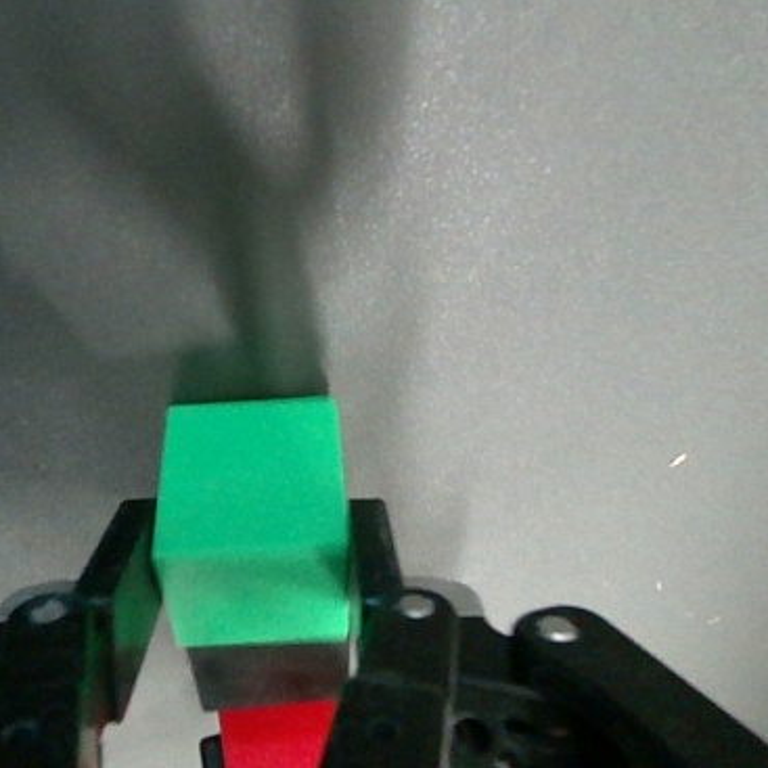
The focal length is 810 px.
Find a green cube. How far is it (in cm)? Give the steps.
Position in the image: (250, 515)
Endpoints: (245, 402), (255, 643)
Apparent span = sqrt((255 - 245)^2 + (643 - 402)^2) = 241 px
True span: about 4.5 cm
Depth = focal length * true span / apparent span = 810 * 4.5 / 241 = 15.1 cm
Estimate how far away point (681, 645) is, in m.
0.283
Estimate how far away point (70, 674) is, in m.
0.099
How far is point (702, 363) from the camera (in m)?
0.183
